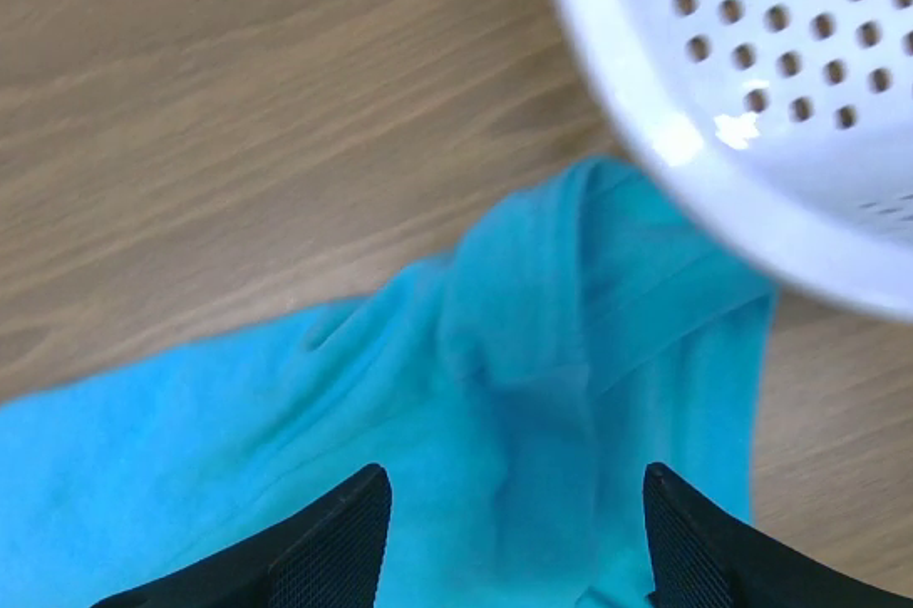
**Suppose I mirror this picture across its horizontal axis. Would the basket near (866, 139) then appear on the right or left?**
Right.

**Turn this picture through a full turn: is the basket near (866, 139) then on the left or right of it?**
Right.

